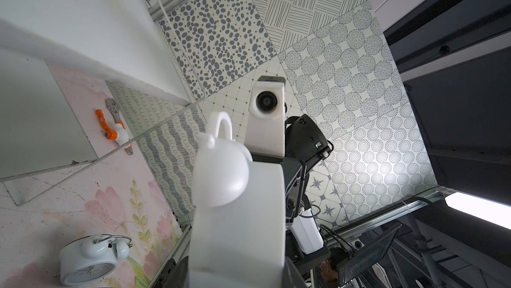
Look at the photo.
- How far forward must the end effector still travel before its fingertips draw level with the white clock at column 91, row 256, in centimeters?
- 15.0 centimeters
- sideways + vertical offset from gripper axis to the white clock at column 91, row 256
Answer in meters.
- 0.229 meters left and 0.181 meters down
